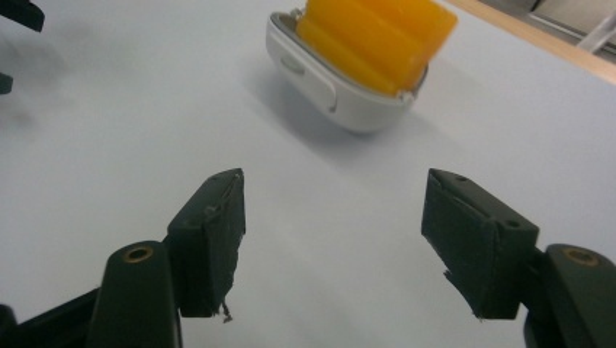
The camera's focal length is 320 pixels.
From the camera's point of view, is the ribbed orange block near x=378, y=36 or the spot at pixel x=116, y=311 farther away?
In terms of distance to the camera, between the spot at pixel x=116, y=311 and the ribbed orange block near x=378, y=36 the larger belongs to the ribbed orange block near x=378, y=36.
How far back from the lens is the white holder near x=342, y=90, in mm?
Seen from the camera, the white holder near x=342, y=90 lies at a depth of 206 mm.
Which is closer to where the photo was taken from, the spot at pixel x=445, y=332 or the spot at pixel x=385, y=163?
The nearer to the camera, of the spot at pixel x=445, y=332 and the spot at pixel x=385, y=163, is the spot at pixel x=445, y=332.
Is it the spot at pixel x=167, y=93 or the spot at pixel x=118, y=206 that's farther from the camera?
Of the pair the spot at pixel x=167, y=93 and the spot at pixel x=118, y=206, the one farther out is the spot at pixel x=167, y=93.
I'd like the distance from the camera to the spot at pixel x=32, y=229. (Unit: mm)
The depth at the spot at pixel x=32, y=229 is 218 mm.
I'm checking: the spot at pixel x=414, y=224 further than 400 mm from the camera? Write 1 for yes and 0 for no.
0
